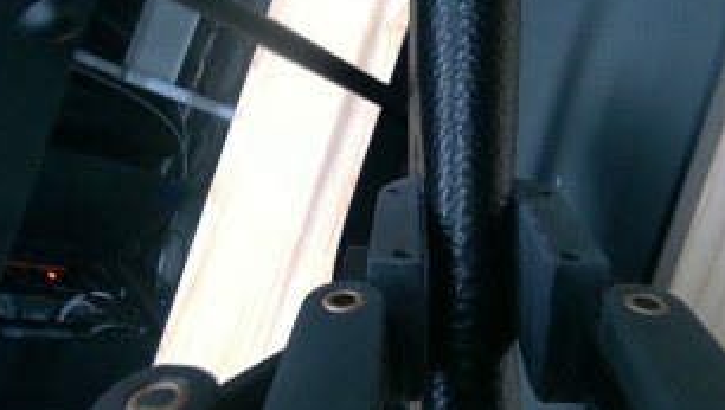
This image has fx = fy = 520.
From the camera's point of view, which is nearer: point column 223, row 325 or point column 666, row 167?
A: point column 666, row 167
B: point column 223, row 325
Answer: A
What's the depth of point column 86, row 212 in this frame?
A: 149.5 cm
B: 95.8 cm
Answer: A
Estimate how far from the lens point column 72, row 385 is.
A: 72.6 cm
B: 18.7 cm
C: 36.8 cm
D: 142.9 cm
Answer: D
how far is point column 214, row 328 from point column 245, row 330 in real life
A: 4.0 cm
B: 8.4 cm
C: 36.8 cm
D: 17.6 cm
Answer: A
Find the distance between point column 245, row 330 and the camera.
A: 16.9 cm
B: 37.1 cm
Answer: B
